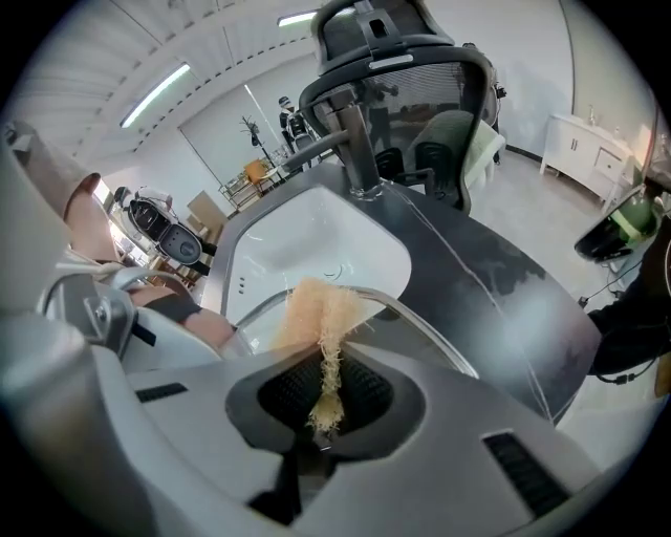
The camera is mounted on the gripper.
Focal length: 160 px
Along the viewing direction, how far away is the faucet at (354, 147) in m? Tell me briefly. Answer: Somewhere near 0.22 m.
